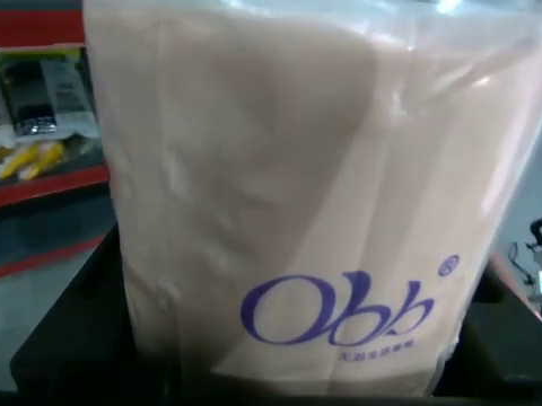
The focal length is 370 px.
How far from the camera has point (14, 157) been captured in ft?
2.187

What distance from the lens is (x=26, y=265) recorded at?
1.001 m

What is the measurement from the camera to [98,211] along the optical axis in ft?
3.593

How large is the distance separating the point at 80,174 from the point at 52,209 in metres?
0.369

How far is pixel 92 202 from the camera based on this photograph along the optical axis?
109.1cm

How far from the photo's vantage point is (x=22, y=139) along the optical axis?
651 millimetres

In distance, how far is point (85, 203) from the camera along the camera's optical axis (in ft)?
3.550

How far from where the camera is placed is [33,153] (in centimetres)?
67.5

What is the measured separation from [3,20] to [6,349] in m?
0.935

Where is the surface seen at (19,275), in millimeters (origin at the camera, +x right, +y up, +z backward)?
(-726, -211, -1024)

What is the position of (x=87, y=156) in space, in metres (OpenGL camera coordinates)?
(-0.380, 0.097, -0.745)

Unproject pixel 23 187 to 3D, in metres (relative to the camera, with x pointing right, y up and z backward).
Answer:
(-0.494, 0.030, -0.707)

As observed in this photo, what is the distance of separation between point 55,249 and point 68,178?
0.382 metres

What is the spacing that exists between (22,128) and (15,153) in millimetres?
53

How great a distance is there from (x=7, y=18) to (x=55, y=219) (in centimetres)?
78.6

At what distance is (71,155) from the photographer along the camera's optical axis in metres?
0.721

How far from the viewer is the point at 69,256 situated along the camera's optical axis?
1081 mm
